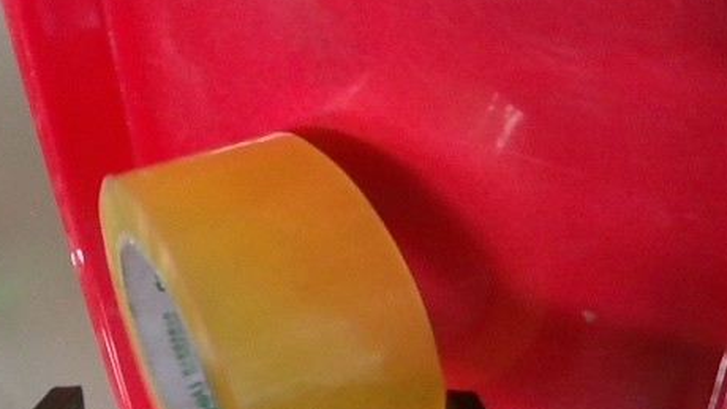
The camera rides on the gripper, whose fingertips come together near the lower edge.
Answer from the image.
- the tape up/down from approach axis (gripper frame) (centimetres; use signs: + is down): -3.3
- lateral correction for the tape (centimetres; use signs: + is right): +1.0
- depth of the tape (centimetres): 13.2
